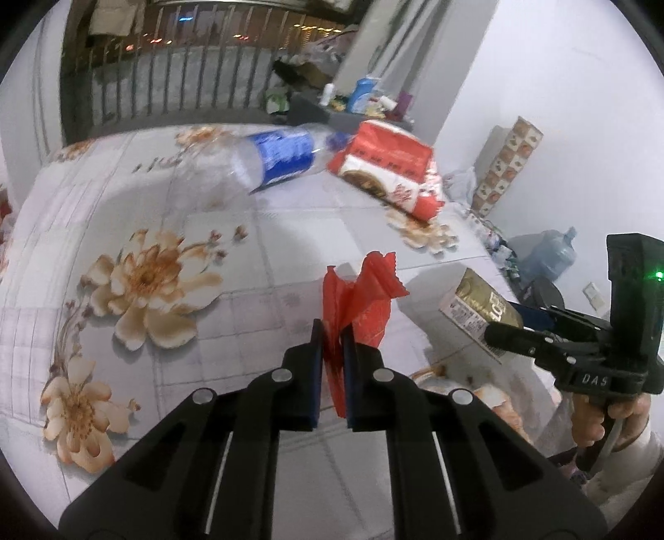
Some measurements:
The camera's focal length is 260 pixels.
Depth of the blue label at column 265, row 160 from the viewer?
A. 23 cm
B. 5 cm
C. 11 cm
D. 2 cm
A
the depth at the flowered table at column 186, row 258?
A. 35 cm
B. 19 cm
B
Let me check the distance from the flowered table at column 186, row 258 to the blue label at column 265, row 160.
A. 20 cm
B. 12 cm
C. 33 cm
B
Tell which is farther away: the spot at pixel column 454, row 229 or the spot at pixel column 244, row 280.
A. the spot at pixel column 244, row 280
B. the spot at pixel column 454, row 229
B
